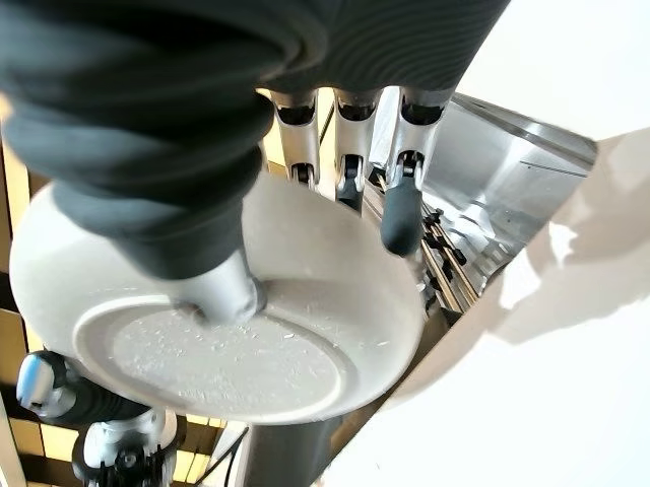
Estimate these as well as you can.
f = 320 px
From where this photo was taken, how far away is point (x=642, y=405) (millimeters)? The depth is 105 mm.
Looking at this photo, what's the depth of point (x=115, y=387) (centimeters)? Roughly 16.5 cm from the viewpoint.
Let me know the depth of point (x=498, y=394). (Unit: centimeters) Its depth is about 14.3 cm.
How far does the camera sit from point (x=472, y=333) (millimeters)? It's 160 mm away.
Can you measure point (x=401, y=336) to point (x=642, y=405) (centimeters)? About 8.0 cm apart.
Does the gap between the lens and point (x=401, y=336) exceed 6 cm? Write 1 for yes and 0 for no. 1
